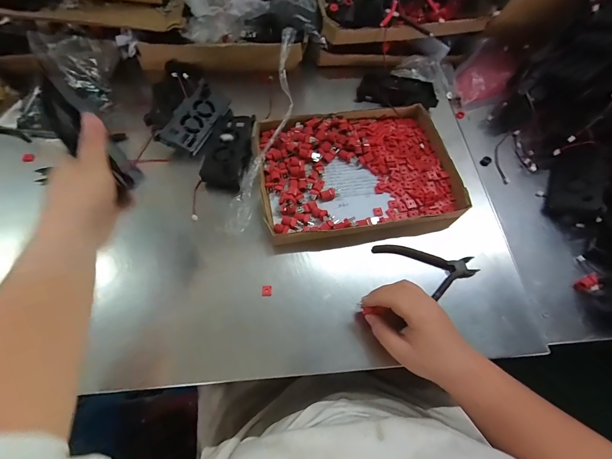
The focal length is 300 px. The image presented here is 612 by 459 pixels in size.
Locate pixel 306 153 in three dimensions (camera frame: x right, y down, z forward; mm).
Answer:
(0, -127, 508)

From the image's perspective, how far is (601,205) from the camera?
0.461m

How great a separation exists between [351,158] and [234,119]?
221 mm

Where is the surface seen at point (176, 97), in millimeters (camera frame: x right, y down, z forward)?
(-249, -254, 587)

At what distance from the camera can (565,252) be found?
493mm

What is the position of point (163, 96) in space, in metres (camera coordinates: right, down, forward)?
(-0.272, -0.254, 0.580)

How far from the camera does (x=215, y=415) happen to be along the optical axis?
493 mm

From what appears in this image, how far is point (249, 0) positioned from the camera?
526 mm

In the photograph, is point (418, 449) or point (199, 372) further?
point (199, 372)

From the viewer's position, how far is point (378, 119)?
570mm

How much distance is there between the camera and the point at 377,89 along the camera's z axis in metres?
0.618

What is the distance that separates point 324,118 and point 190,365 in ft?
1.662

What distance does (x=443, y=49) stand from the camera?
2.010 feet

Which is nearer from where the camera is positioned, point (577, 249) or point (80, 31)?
point (577, 249)

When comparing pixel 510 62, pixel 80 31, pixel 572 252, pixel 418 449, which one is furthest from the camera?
pixel 510 62

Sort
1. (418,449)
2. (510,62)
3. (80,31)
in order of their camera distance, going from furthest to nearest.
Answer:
(510,62)
(80,31)
(418,449)

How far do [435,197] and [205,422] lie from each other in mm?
520

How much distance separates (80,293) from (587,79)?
830 millimetres

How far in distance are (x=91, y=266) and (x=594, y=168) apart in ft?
2.370

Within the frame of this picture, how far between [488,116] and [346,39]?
1.051 ft

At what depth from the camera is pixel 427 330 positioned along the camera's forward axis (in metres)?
0.343

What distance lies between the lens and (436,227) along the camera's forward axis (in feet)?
1.459
